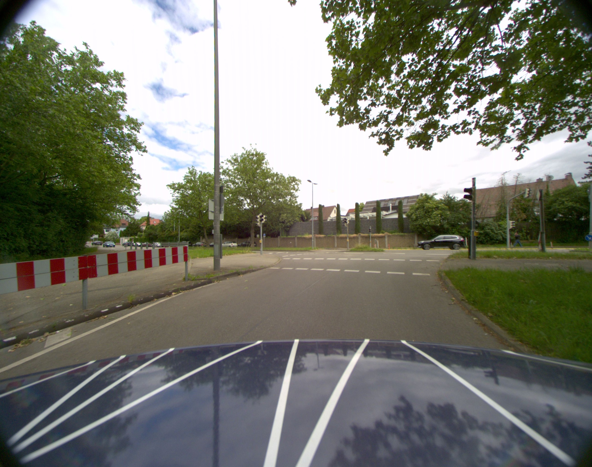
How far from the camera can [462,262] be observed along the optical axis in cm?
906

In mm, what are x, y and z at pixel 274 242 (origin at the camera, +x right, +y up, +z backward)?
(-4707, -1370, -43023)

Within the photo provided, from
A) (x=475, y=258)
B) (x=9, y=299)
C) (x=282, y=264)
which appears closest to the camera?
(x=9, y=299)

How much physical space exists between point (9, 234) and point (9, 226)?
43 cm

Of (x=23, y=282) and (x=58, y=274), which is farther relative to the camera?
(x=58, y=274)

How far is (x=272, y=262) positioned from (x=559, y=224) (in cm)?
3894

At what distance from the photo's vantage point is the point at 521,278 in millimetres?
5132

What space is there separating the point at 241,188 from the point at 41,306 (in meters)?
21.6

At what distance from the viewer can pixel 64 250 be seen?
1723 cm

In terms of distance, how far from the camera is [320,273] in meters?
8.38

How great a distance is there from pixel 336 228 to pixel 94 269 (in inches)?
1395

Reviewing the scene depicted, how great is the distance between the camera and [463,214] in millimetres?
28118

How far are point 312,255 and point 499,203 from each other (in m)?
31.0

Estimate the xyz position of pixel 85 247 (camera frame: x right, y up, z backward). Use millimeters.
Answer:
(-20955, -1117, -20593)

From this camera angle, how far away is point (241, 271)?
29.5ft

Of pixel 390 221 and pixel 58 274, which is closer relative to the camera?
pixel 58 274

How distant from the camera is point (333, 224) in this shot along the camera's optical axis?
39.9 meters

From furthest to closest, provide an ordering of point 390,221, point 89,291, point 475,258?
1. point 390,221
2. point 475,258
3. point 89,291

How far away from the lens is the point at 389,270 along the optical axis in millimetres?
8395

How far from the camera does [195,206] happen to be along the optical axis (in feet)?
113

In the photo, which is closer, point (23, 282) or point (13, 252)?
point (23, 282)

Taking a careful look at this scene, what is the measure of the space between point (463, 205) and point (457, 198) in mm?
1297

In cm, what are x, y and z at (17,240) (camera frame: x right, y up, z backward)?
(-1644, -28, -1224)
